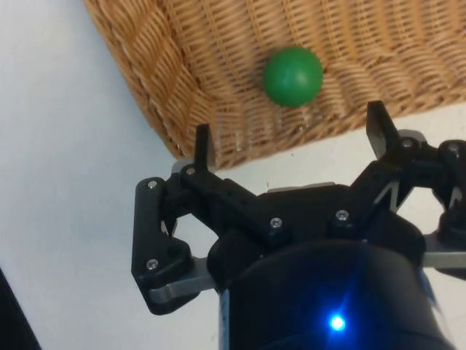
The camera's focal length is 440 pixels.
The physical width of the ball located at (x=293, y=72) comes out to 0.043 m.
In camera coordinates, the ball located at (x=293, y=72) has a depth of 0.314 m.
